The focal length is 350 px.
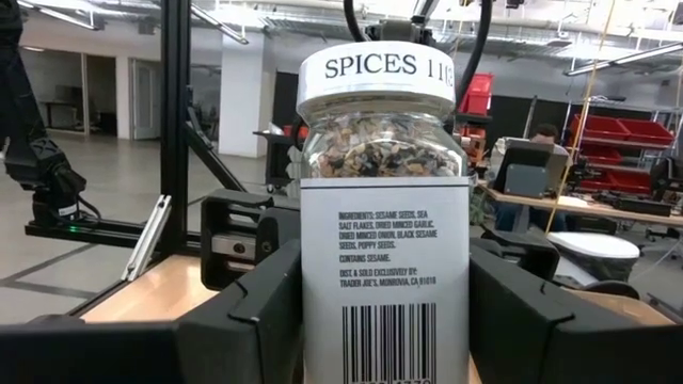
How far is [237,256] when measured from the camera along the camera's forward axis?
0.181 m

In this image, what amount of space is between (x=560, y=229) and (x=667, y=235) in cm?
231.3

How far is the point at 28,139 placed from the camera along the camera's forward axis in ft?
1.893

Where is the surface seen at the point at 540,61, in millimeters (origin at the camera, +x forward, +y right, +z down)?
(4277, 2466, -1649)

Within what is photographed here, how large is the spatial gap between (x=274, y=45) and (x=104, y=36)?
225.6 centimetres

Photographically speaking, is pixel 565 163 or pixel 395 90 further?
pixel 565 163

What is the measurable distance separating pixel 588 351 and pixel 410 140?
5.3cm

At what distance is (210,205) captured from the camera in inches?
7.05

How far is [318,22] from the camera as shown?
15.067 feet

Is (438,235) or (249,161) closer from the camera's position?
(438,235)

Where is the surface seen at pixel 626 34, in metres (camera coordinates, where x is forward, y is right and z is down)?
(4.003, 3.322, -1.858)

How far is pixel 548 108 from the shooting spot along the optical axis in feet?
13.622

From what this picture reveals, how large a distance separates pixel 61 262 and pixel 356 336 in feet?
9.129

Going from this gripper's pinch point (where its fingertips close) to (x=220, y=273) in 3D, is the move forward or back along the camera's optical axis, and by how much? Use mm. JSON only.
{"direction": "forward", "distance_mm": 82}

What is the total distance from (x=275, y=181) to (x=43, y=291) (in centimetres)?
210.7

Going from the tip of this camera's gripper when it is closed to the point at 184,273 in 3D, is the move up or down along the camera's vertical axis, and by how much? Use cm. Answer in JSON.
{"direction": "down", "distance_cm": 11.1}

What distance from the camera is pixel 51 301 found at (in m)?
1.770

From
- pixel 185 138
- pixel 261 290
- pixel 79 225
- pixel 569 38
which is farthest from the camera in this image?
pixel 569 38

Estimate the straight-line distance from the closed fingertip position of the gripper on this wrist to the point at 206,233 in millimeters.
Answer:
107

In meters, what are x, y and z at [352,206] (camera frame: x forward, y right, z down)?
(0.079, 0.002, 0.003)

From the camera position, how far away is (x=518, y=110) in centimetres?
423.1

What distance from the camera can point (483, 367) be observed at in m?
0.084

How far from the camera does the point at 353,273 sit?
0.260ft

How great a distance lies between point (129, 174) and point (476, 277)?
442.5cm

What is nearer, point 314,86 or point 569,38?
point 314,86

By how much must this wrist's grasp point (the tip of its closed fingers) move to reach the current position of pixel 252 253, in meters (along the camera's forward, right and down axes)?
(0.069, -0.058, 0.013)

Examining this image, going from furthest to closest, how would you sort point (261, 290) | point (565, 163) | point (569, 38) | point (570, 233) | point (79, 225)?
point (569, 38) → point (570, 233) → point (565, 163) → point (79, 225) → point (261, 290)
